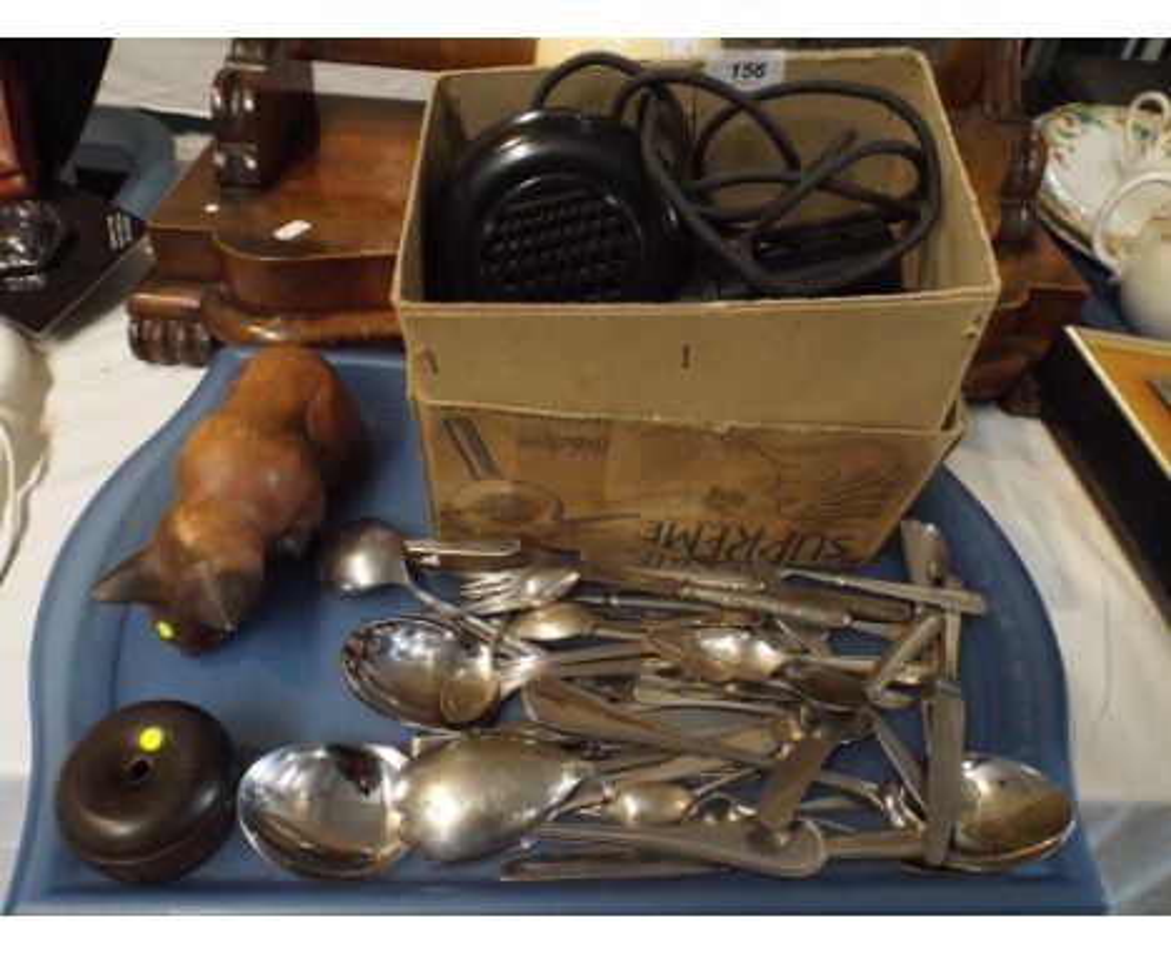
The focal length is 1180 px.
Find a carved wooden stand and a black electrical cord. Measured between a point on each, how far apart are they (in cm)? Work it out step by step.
Carved wooden stand: at (288, 206), depth ~ 66.5 cm
Black electrical cord: at (784, 178), depth ~ 50.7 cm
Gap in the image plane ~ 25.3 cm
Depth gap = 66.5 - 50.7 = 15.8 cm
Straight-line distance = sqrt(gap in the image plane**2 + depth gap**2) = sqrt(25.3**2 + 15.8**2) = 29.8 cm
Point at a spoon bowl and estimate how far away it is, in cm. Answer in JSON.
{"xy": [481, 794], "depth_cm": 47.6}
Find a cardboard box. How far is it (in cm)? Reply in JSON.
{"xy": [714, 336], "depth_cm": 45.8}
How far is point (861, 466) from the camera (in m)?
0.516
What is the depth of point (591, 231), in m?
0.492
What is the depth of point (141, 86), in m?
0.909
